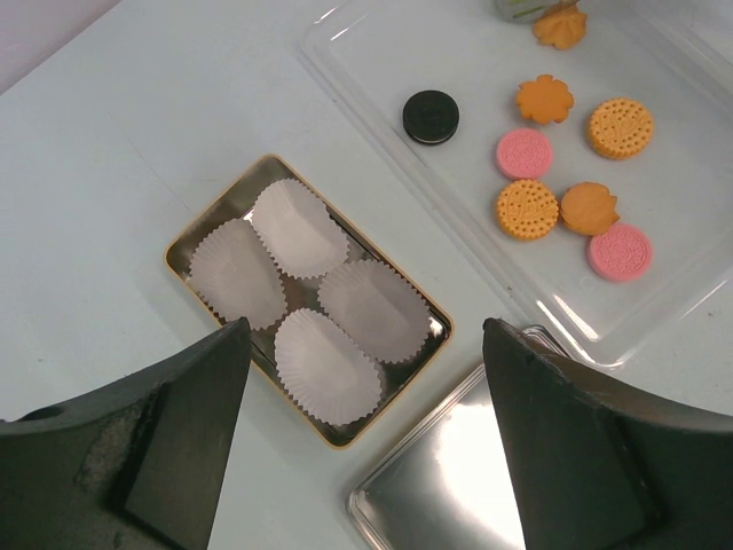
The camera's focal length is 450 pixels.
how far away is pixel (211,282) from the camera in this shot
Its depth is about 344 mm.
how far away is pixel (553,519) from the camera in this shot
Its depth is about 94 mm.
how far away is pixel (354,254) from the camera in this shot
Its depth is about 329 mm.
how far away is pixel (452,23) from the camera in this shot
Its depth is about 395 mm.
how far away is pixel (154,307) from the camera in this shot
Its depth is about 366 mm.
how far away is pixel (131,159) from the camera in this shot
Its depth is about 397 mm.
